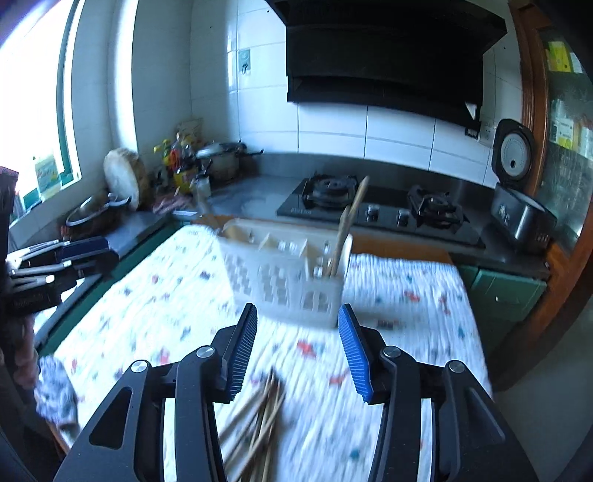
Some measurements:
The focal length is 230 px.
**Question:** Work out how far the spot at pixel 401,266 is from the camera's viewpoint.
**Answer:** 19.1 in

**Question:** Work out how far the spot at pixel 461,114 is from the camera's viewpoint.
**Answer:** 26.1 in

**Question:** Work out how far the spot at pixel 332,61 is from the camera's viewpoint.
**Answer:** 27.4 in

